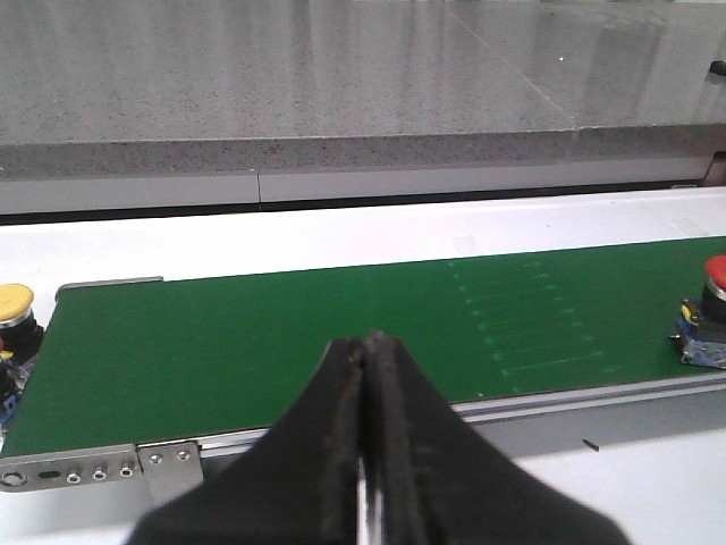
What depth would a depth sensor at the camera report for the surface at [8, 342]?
421 millimetres
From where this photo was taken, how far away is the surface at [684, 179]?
749 millimetres
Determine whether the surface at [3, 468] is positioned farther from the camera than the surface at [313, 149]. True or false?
False
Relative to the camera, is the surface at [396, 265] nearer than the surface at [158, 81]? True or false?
True
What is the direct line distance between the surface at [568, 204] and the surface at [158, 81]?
542 millimetres
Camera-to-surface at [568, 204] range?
698 millimetres
